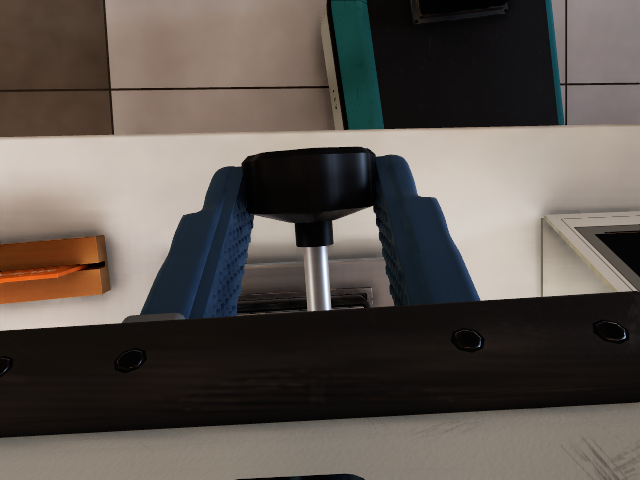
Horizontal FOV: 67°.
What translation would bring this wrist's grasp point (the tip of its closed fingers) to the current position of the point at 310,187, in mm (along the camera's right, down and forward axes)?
(0, 3, -27)

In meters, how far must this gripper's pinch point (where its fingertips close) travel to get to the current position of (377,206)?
0.024

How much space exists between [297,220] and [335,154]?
0.079ft

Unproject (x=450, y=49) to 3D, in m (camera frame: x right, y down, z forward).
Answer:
(0.243, -0.355, 0.898)

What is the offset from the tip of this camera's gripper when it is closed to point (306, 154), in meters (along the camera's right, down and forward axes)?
(-0.001, -0.006, -0.028)

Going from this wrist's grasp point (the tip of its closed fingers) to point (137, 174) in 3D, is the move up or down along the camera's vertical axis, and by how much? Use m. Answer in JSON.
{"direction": "up", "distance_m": 0.029}

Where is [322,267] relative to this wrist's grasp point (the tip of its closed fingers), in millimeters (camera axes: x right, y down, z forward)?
(4, 27, -6)

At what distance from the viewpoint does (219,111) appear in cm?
112.1

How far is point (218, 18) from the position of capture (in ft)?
3.628

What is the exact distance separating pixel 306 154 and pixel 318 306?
2.02 inches

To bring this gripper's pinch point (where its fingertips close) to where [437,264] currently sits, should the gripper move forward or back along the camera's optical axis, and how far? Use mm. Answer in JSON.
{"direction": "back", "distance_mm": 57}

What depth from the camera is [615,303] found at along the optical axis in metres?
0.075

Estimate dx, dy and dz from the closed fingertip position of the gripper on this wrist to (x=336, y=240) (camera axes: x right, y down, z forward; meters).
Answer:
(0.015, 0.018, 0.201)

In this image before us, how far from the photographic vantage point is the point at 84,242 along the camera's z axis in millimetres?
326

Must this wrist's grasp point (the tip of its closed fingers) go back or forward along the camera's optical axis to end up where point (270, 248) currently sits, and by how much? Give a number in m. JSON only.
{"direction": "forward", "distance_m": 0.196}

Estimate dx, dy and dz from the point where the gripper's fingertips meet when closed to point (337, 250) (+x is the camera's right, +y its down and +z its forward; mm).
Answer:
(16, 26, 201)

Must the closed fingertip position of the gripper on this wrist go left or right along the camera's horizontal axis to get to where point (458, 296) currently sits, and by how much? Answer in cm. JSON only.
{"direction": "right", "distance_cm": 3.1}

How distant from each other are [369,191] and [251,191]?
0.119 ft

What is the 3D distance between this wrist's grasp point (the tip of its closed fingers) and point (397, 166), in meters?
0.031

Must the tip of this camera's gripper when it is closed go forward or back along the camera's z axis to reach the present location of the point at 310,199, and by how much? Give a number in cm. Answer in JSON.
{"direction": "back", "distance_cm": 2.6}
